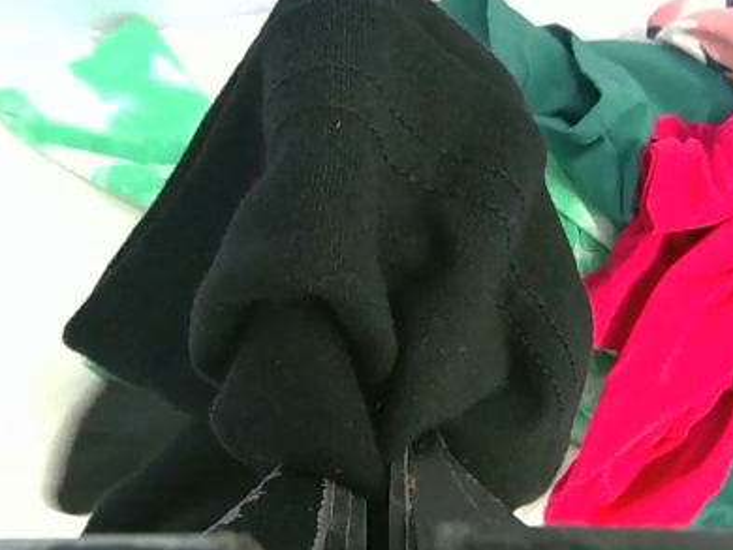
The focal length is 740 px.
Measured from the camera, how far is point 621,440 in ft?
1.546

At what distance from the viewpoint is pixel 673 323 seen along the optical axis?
1.552 feet

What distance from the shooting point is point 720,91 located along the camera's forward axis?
61.1cm

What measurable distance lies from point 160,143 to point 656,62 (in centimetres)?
40.7

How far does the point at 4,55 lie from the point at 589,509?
508 millimetres

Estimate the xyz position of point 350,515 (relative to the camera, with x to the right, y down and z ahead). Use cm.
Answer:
(-0.2, 2.9, 8.7)

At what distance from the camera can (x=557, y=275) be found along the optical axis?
153 millimetres

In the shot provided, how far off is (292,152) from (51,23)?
457 millimetres

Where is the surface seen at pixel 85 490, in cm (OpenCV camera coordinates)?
(-17.4, 13.4, 45.4)

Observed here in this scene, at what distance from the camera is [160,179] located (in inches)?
20.45

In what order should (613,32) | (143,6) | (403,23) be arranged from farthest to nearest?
(613,32), (143,6), (403,23)

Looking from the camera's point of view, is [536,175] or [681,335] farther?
[681,335]

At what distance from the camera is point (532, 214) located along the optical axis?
0.491 feet

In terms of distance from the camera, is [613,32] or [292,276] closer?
[292,276]

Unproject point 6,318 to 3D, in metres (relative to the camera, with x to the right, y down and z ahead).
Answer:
(-0.229, 0.028, 0.475)

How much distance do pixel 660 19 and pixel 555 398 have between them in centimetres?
60.3

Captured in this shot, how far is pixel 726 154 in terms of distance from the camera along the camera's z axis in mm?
497

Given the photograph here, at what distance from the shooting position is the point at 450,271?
0.433 ft

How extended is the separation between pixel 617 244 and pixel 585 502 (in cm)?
17.6

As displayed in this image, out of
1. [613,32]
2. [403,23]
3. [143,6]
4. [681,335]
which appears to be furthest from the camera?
[613,32]

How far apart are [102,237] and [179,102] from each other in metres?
0.117

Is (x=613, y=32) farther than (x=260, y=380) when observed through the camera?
Yes

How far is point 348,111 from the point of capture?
13.0cm
